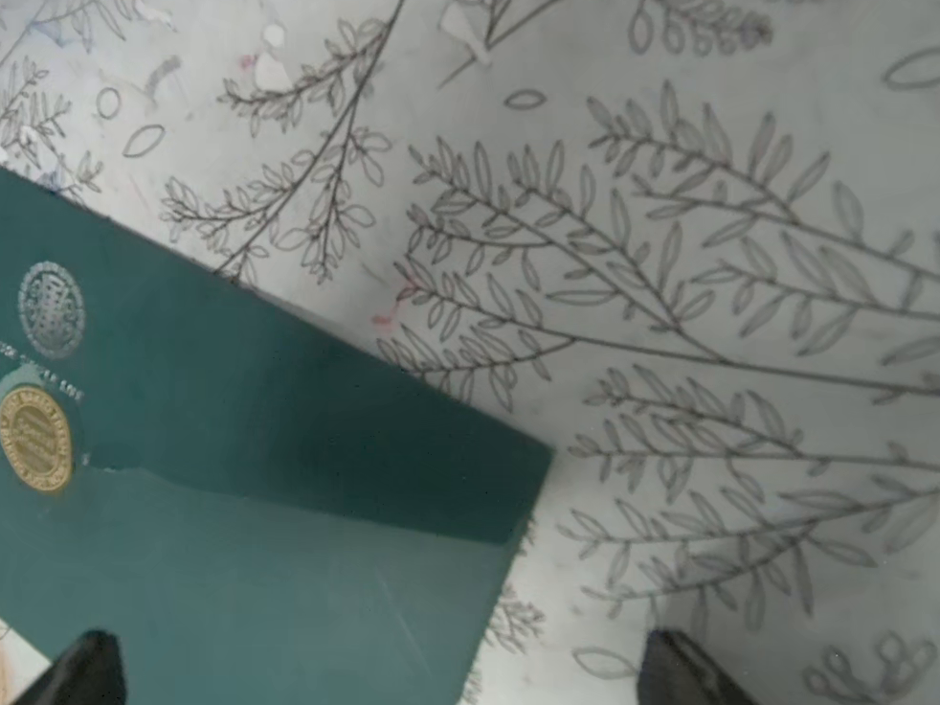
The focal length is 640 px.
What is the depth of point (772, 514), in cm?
9.0
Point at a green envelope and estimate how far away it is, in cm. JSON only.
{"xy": [284, 521], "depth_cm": 12.6}
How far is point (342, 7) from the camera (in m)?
0.106
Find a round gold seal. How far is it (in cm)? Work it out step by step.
Location: (35, 429)
Edges: (12, 389), (61, 488)
Apparent span = √((61 − 12)² + (488 − 389)²) = 110 px
Actual span ≈ 2.5 cm
Depth = focal length × actual span / apparent span = 640 × 2.5 / 110 = 14.5 cm
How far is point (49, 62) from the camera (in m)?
0.135
